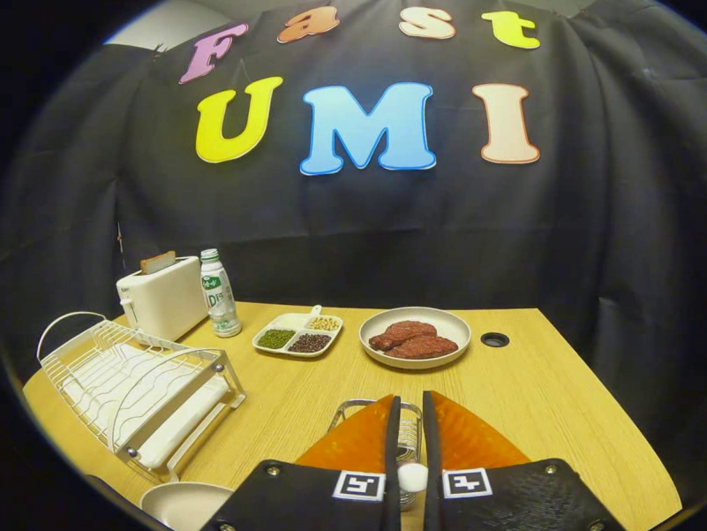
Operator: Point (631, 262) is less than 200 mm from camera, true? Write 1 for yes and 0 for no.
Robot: 0
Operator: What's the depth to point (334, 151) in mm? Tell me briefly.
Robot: Estimated at 717 mm.
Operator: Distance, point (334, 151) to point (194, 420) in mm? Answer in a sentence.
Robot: It comes to 728 mm.
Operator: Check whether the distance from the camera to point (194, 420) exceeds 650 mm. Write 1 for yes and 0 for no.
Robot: 0
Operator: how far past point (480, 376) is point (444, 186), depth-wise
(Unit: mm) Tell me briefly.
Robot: Close to 324 mm.
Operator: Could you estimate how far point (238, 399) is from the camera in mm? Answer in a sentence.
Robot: Point (238, 399) sits about 357 mm away.
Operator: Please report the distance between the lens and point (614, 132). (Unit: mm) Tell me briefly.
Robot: Roughly 488 mm from the viewpoint.
